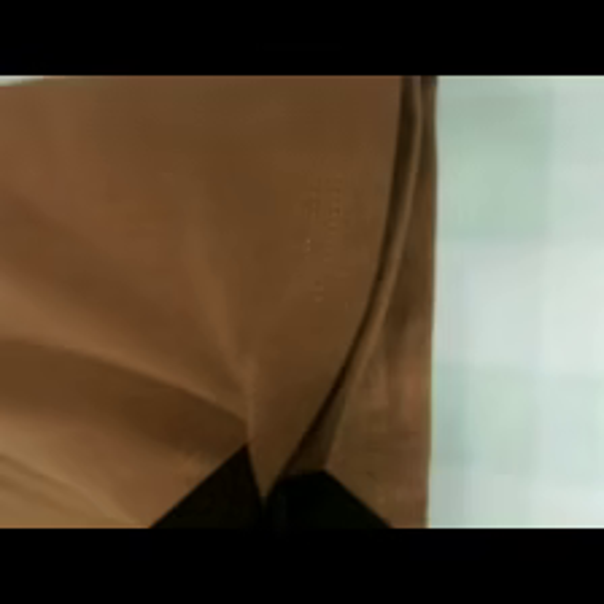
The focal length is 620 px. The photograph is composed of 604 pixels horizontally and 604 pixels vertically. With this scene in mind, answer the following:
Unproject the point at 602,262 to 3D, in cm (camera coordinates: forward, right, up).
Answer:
(17.0, 9.3, 2.0)

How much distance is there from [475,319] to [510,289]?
0.56 inches

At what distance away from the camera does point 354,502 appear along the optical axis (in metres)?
0.145

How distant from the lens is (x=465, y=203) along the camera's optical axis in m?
0.175

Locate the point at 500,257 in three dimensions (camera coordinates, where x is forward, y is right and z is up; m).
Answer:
(0.178, 0.069, 0.023)

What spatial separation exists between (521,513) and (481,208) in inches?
4.39

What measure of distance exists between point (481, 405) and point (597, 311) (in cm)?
4.8

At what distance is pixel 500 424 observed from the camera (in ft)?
0.671

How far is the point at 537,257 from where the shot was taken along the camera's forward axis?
17.4 cm

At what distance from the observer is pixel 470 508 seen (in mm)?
226

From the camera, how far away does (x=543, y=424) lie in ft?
0.651

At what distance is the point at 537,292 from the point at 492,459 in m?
0.065

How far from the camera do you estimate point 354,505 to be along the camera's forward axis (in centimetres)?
14.3

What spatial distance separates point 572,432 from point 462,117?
10.4 cm

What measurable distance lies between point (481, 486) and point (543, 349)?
0.197 feet

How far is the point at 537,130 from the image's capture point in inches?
6.27

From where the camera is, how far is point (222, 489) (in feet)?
0.497

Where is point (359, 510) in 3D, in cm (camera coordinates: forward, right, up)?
(14.0, 2.2, -4.0)
